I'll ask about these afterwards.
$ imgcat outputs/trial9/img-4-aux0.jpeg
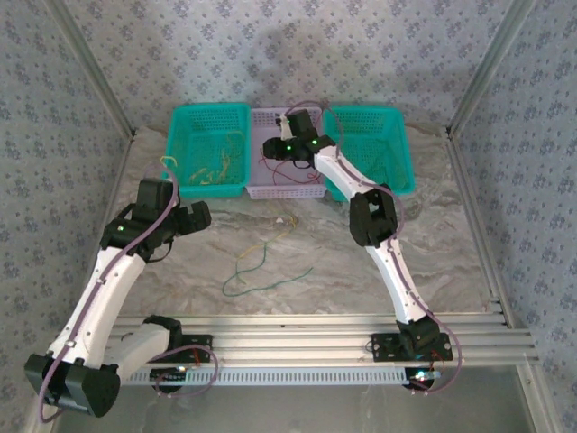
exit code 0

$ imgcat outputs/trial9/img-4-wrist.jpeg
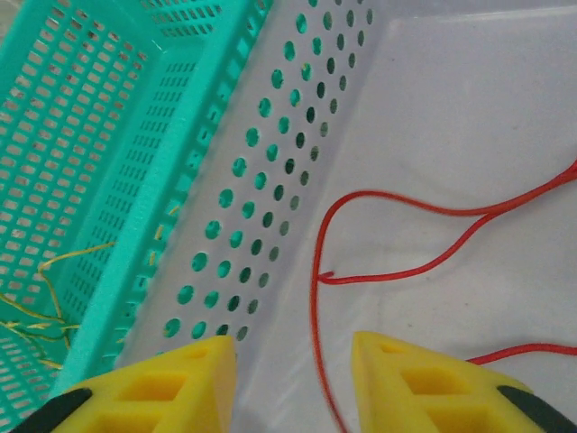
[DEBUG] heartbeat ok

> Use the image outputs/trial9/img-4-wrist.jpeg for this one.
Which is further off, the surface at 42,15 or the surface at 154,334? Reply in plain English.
The surface at 42,15 is deeper.
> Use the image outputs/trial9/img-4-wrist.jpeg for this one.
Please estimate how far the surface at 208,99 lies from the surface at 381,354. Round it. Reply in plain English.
It's about 4 in.
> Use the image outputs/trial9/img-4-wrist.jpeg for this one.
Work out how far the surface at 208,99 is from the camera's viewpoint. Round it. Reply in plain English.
It's about 5 in away.
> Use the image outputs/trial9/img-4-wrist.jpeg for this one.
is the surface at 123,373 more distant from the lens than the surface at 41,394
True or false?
False.
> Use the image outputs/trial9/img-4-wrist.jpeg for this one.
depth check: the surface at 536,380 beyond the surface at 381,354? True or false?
True.
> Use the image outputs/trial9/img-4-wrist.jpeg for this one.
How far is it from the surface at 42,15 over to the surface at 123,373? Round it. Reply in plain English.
Straight line: 13 in.
